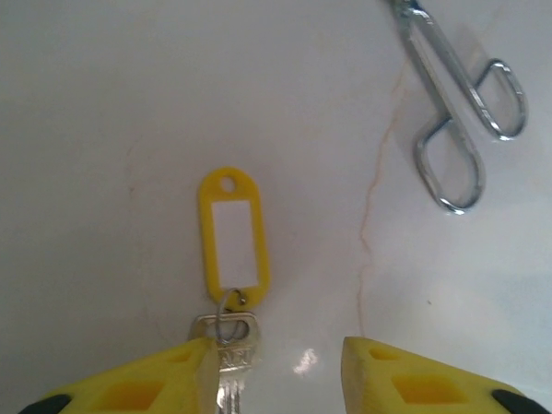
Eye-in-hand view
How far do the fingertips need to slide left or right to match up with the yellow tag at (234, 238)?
16 millimeters left.
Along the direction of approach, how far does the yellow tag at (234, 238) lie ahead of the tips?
Around 41 millimeters.
